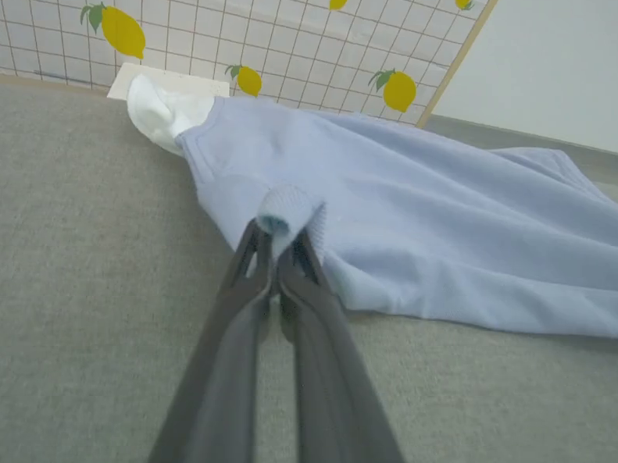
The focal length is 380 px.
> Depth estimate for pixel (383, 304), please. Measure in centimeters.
21.0 centimeters.
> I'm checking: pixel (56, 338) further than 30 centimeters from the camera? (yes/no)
No.
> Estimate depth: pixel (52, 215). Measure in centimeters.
18.6 centimeters.
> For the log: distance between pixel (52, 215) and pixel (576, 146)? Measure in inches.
58.0 inches.
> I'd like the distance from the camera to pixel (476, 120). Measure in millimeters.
1119 millimeters.
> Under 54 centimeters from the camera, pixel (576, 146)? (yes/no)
No.
